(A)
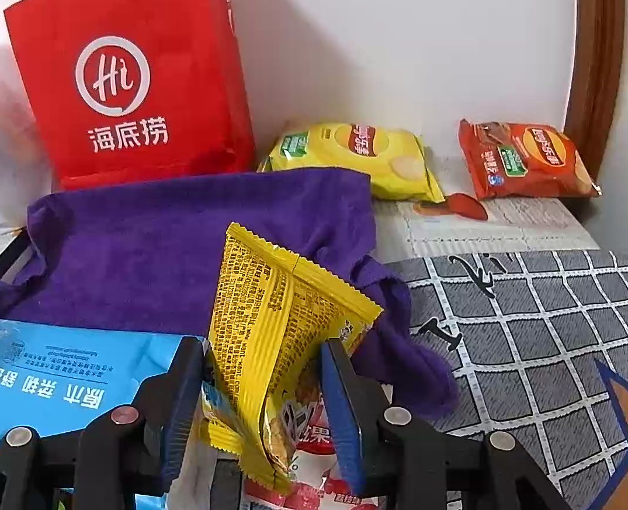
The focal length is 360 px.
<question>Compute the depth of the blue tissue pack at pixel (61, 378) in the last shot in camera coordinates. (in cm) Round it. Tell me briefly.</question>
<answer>About 13 cm.</answer>
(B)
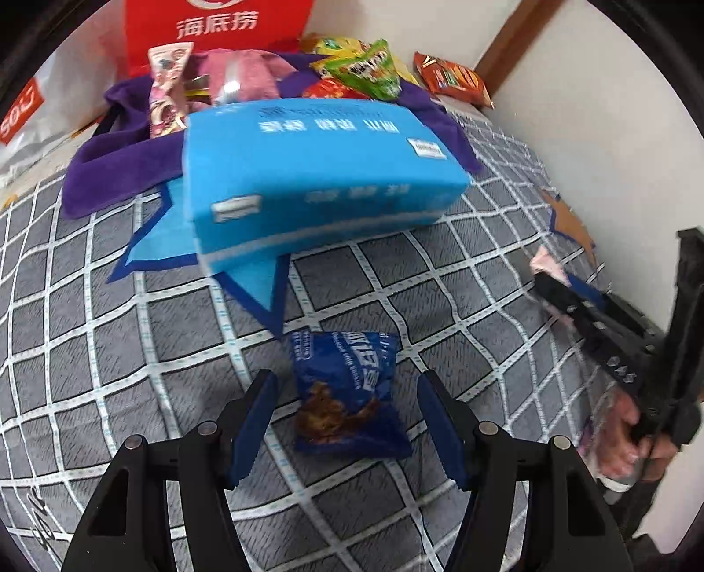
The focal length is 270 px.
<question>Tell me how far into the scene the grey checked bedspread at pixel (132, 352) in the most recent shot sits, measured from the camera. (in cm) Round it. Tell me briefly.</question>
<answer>Close to 10 cm.</answer>
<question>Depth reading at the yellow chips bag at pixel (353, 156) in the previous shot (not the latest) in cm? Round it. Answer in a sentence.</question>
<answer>It's 36 cm away.</answer>
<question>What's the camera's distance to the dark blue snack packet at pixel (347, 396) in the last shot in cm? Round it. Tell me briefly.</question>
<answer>Approximately 11 cm.</answer>
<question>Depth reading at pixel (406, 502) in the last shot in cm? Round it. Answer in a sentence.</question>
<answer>I'd estimate 11 cm.</answer>
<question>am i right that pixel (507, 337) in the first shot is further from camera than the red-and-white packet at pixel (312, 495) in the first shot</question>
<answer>Yes.</answer>
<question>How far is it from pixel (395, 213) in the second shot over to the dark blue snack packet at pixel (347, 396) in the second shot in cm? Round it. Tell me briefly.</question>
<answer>roughly 10 cm</answer>
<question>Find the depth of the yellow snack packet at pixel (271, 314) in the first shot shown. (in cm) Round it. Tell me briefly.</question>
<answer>11 cm.</answer>
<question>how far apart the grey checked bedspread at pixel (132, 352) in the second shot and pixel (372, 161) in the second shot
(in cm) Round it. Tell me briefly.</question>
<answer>Close to 15 cm.</answer>
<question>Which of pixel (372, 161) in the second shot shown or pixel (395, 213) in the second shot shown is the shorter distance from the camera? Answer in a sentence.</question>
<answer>Pixel (372, 161) in the second shot shown is in front.</answer>
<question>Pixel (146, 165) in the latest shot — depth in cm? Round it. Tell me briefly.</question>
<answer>Looks like 12 cm.</answer>
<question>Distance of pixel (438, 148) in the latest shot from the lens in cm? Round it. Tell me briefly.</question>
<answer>14 cm or so.</answer>
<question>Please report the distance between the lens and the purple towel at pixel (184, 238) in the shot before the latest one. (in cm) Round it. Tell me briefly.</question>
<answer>31 cm, roughly.</answer>
